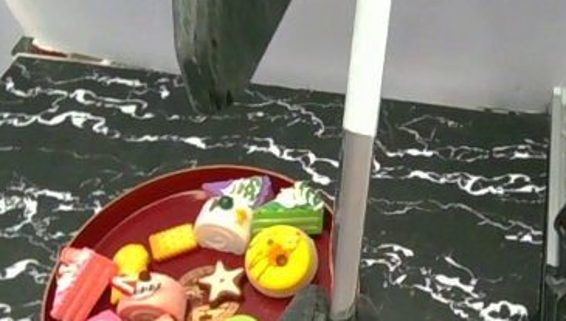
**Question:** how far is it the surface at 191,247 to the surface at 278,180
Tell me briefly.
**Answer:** Looks like 116 mm.

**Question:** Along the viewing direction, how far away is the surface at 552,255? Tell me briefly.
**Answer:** Its depth is about 642 mm.

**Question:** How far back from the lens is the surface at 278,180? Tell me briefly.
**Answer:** Looks like 728 mm.

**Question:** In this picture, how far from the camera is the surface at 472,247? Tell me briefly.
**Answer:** Estimated at 666 mm.

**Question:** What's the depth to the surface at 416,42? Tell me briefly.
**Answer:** The surface at 416,42 sits about 786 mm away.

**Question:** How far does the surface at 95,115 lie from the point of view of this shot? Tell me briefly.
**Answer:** Close to 863 mm.

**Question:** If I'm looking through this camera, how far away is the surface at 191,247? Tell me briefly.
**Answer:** About 696 mm from the camera.

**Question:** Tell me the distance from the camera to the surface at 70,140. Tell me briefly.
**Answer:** Somewhere near 838 mm.

